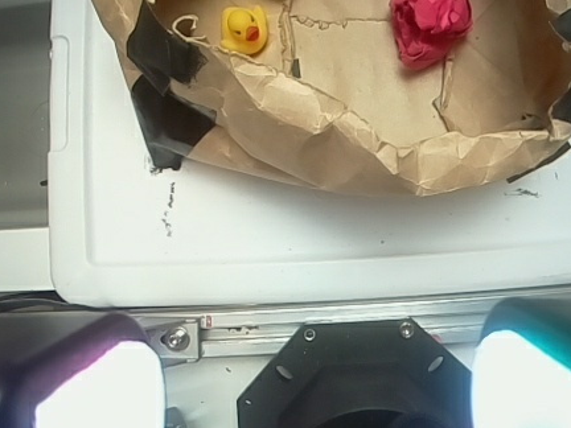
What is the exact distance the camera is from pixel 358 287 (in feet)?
0.921

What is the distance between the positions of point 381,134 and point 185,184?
0.134 metres

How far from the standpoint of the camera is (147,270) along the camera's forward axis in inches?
11.43

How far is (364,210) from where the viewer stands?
281 mm

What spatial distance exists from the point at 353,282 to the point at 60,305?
0.656ft

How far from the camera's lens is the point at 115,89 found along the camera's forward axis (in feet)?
0.969

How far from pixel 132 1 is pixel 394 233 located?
199 millimetres

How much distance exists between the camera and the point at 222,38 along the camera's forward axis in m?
0.282

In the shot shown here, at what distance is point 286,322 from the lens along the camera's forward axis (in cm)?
28.6

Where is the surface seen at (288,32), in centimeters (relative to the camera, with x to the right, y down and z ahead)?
(0.2, -12.3, 28.7)

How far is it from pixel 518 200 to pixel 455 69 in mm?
97

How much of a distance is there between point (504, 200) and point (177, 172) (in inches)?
8.49

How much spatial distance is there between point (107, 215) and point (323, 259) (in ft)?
0.478

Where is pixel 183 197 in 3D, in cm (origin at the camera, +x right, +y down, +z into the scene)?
(-6.8, -1.1, 28.9)

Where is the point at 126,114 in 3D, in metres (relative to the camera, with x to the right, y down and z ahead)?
(-0.108, -0.067, 0.294)

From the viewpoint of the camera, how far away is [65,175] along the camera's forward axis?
297mm

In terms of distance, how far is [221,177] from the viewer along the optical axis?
0.944 ft

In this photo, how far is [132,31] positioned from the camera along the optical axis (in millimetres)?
199
